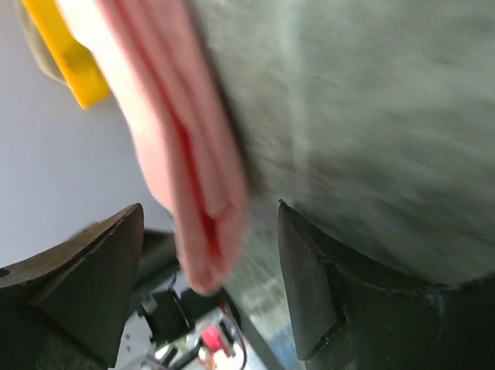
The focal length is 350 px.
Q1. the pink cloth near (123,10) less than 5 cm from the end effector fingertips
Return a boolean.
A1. false

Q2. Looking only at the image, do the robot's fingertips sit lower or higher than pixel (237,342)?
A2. higher

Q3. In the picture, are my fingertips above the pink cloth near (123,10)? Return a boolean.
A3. false

